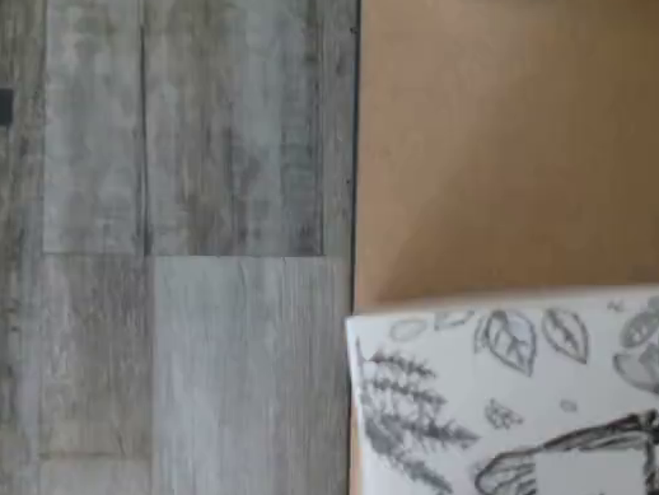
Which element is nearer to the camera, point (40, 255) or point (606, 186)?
point (606, 186)

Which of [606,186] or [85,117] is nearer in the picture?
[606,186]

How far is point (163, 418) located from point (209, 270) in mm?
74

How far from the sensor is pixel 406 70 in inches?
11.81

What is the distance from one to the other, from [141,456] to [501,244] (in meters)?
0.20

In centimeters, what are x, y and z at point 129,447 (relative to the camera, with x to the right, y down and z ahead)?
(-9.6, 9.6, 37.0)

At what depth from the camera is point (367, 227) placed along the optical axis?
29.8cm

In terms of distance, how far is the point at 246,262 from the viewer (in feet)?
1.23

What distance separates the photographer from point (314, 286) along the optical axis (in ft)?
1.22

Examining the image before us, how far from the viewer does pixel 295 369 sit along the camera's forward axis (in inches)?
14.57

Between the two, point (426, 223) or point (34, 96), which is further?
point (34, 96)

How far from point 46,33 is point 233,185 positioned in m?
0.12

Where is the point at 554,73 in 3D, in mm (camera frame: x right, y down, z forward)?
(86, -67, 297)

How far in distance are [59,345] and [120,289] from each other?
0.04 meters

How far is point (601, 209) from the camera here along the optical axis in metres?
0.29

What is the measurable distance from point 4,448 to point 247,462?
0.12 meters

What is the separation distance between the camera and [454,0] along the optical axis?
0.986ft

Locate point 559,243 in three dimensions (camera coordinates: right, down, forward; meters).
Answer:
(0.088, -0.001, 0.293)

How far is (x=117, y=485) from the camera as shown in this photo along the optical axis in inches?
14.51

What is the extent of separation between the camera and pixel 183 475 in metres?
0.37

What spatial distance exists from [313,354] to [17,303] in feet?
0.47
